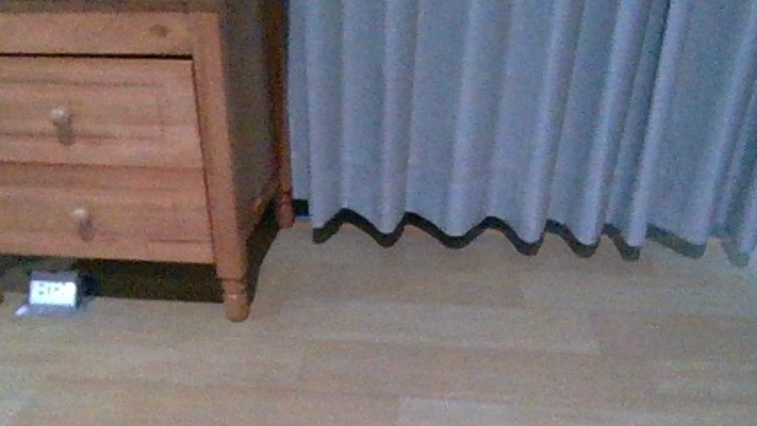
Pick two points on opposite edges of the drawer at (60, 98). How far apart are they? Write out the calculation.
True size ≈ 14.3 cm
Opposite edges: (59, 164), (62, 58)
Size in pixels = √((62 - 59)² + (164 - 58)²) = 106 px
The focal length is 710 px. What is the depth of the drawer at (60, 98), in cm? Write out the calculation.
Depth = focal length · true size / size in pixels = 710 · 14.3 / 106 = 95.8 cm
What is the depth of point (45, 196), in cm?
99.9
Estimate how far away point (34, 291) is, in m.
1.15
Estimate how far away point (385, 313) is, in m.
1.16
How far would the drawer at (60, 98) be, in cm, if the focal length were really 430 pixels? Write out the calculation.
Depth = focal length · true size / size in pixels = 430 · 14.3 / 106 = 58.0 cm
